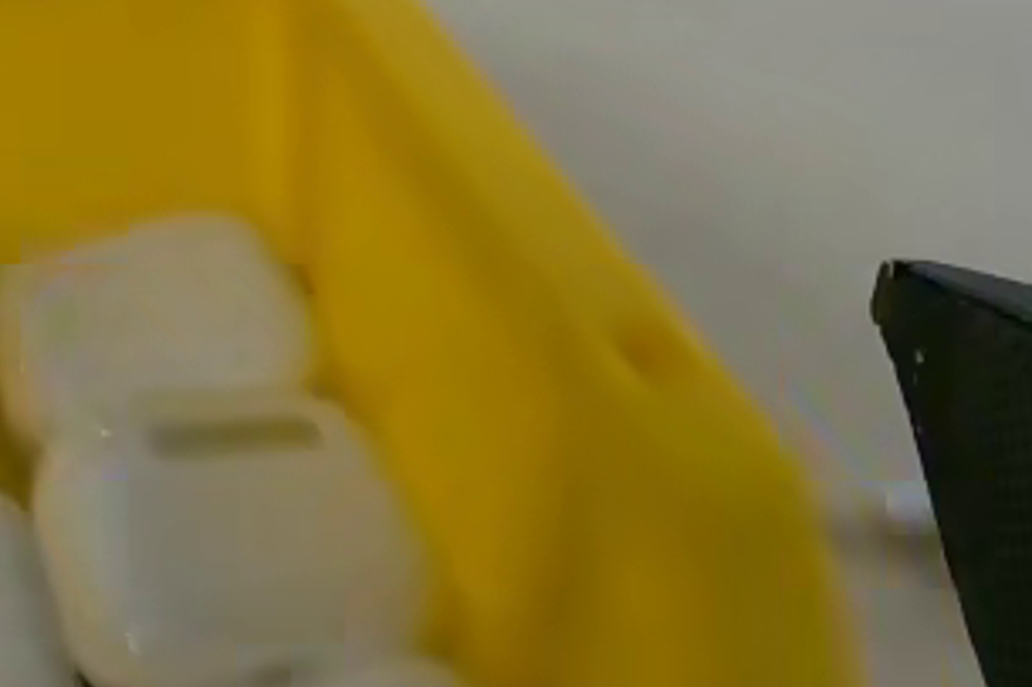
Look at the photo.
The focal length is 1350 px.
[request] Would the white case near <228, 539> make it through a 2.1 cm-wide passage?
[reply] No
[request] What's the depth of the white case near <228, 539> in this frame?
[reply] Approximately 17.4 cm
